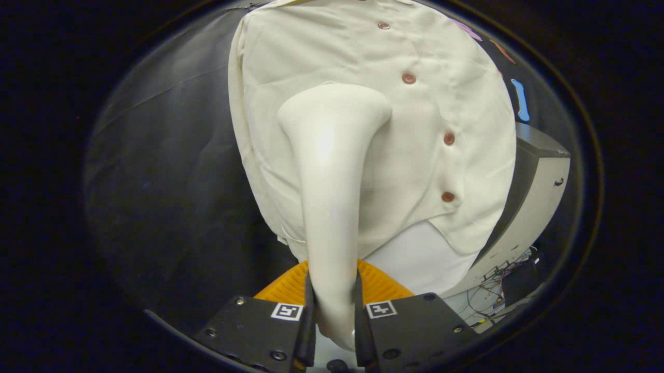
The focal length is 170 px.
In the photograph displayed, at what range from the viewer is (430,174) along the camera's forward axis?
16.8 centimetres

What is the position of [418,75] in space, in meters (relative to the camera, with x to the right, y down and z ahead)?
(0.084, -0.137, 0.116)

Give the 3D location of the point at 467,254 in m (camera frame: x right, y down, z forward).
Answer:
(0.231, 0.124, 0.213)

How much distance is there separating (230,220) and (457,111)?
0.449 m

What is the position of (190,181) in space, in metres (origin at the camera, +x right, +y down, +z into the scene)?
(-0.289, -0.028, 0.246)

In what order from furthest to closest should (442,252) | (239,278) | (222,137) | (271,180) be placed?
1. (239,278)
2. (222,137)
3. (442,252)
4. (271,180)

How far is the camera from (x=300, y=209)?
20.7 centimetres

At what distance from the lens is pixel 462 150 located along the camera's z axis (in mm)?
150

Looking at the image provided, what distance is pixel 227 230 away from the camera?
31.6 cm

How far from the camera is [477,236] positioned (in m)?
0.195

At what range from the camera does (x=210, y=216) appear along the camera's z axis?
0.935 ft

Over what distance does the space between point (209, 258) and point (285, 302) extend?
33.9cm

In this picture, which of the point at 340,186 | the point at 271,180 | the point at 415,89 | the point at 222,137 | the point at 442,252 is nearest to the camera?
the point at 340,186

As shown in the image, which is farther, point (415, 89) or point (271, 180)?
point (271, 180)

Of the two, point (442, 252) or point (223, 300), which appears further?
point (223, 300)

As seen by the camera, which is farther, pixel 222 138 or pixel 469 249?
pixel 222 138

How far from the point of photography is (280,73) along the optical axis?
0.129 metres

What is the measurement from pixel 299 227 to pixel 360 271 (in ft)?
0.418

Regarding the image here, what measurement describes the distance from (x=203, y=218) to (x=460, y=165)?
1.468ft

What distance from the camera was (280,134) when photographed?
166mm

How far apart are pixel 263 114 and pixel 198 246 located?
334 millimetres

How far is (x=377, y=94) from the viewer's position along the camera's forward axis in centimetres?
13.0

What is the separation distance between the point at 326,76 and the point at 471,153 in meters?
0.188
